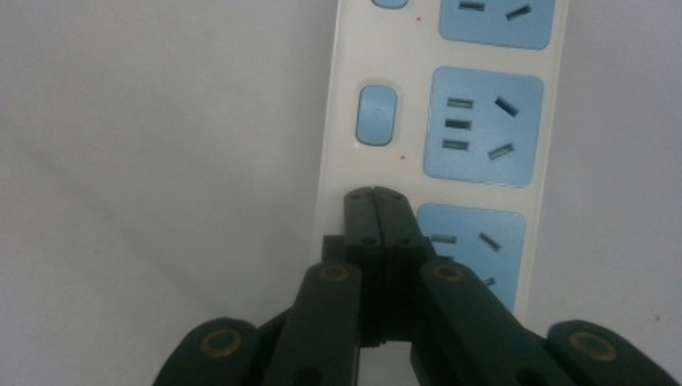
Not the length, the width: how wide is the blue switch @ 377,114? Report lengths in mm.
11 millimetres

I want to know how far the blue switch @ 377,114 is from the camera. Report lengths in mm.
Close to 108 millimetres.

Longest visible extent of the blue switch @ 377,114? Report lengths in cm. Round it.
That's around 2 centimetres.

